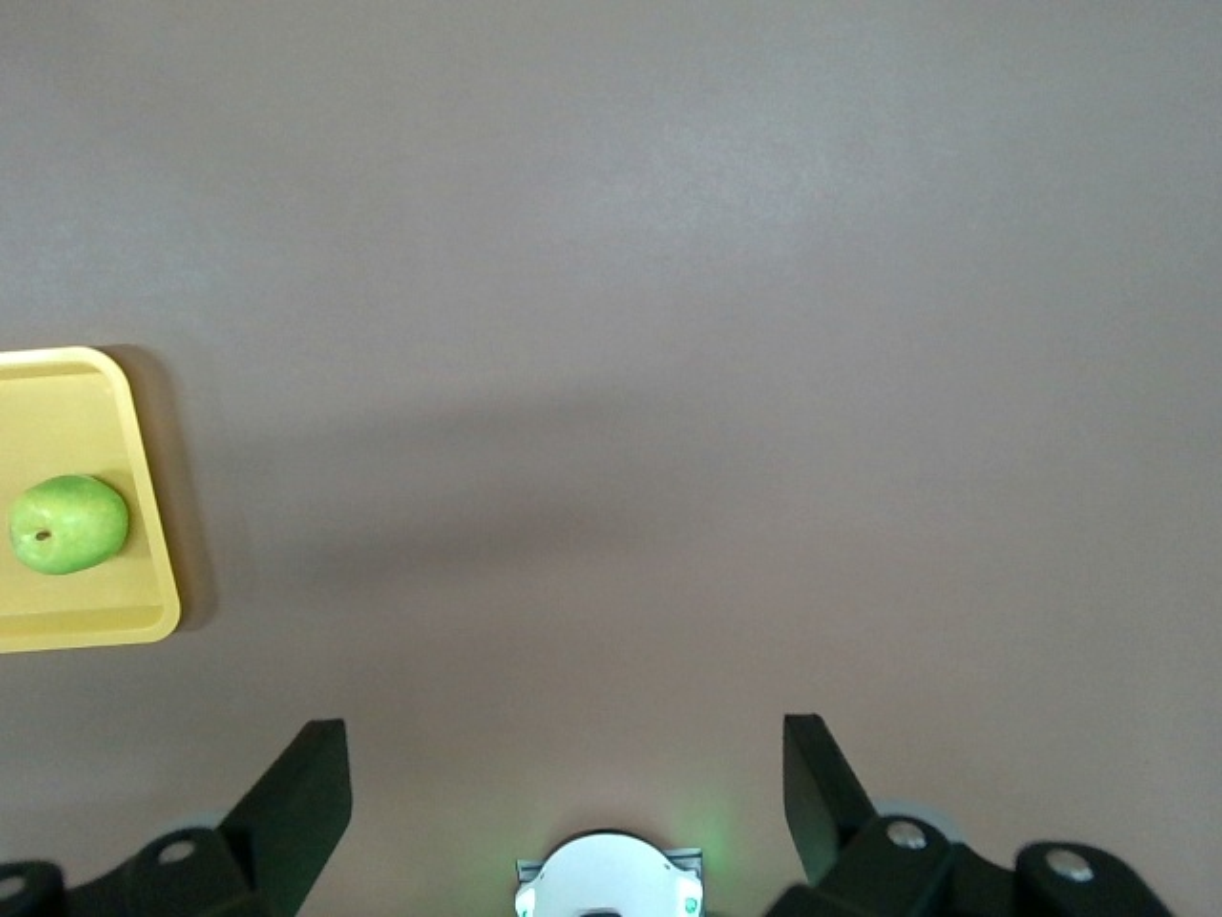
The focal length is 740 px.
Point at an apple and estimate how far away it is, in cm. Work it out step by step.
Pixel: (69, 526)
Endpoints: (62, 476), (76, 572)
Apparent span = √((76 - 62)² + (572 - 476)²) = 97 px
Actual span ≈ 8.0 cm
Distance = focal length × actual span / apparent span = 740 × 8.0 / 97 = 61.0 cm
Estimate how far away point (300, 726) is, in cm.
70.8
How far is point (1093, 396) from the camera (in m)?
0.613
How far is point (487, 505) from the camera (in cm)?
64.8
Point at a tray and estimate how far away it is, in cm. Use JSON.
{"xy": [86, 411], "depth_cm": 62.5}
